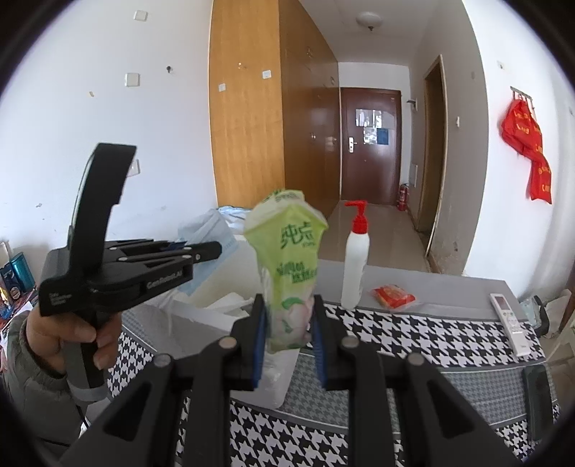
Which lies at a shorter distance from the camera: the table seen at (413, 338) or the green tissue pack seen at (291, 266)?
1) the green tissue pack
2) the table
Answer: 1) the green tissue pack
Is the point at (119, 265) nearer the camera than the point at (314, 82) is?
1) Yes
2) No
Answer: 1) Yes
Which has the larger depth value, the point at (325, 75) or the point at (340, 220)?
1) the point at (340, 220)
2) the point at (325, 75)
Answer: 1) the point at (340, 220)
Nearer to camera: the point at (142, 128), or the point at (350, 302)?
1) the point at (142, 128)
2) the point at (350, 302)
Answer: 2) the point at (350, 302)
